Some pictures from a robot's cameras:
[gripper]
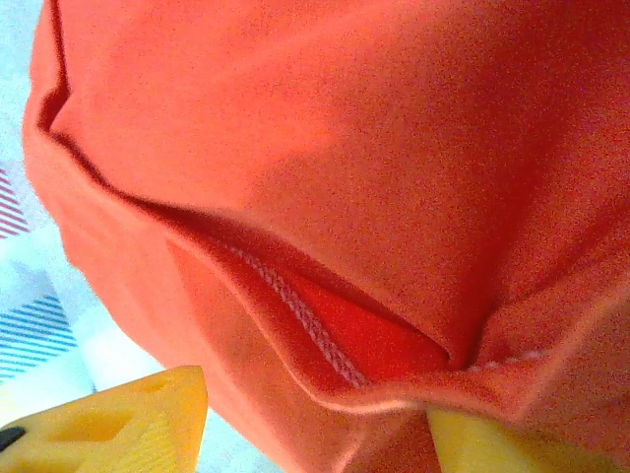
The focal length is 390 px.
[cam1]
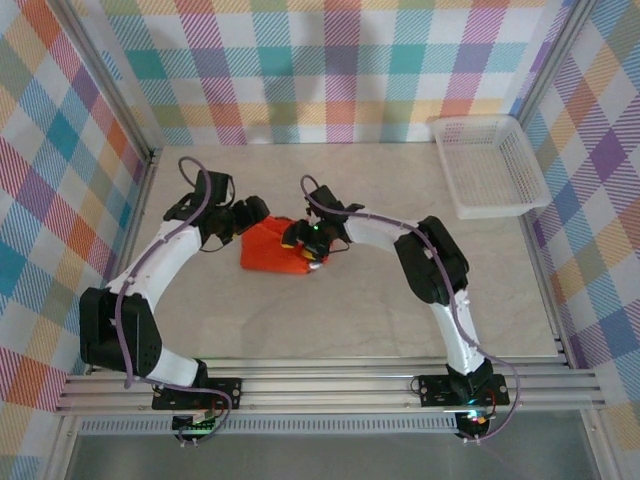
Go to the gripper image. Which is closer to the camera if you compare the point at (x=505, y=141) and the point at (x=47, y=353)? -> Closer: the point at (x=505, y=141)
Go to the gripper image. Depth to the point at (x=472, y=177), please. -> Somewhere near 8.1 centimeters.
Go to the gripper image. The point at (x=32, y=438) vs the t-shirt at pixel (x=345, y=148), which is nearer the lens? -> the point at (x=32, y=438)
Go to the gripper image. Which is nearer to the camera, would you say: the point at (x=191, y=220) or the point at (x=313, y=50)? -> The point at (x=313, y=50) sits closer.
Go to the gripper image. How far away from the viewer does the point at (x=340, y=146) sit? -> 9.0 centimeters from the camera.
